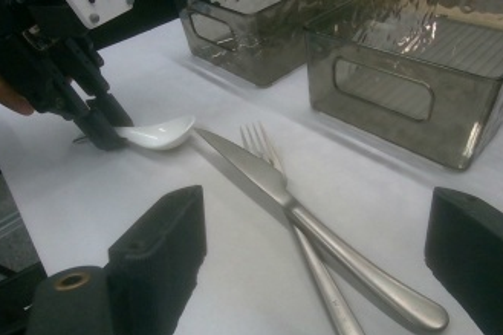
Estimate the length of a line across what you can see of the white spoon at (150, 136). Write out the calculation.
Physical size ≈ 5.9 cm
Edges: (128, 140), (190, 130)
Size in pixels = √((190 - 128)² + (140 - 130)²) = 63 px
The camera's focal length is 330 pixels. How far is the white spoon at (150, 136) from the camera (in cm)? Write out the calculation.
Distance = focal length · physical size / size in pixels = 330 · 5.9 / 63 = 30.9 cm
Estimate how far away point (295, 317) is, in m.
0.185
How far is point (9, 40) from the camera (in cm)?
21.9
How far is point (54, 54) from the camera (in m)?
0.264
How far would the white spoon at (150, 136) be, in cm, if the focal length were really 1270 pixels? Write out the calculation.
Distance = focal length · physical size / size in pixels = 1270 · 5.9 / 63 = 118.9 cm
